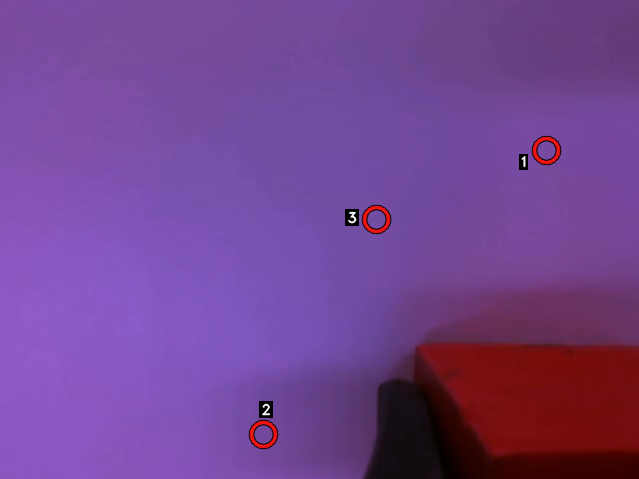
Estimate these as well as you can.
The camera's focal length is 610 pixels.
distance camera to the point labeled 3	13.1 cm
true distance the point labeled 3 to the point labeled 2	5.4 cm
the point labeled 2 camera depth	13.6 cm
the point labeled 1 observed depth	12.9 cm
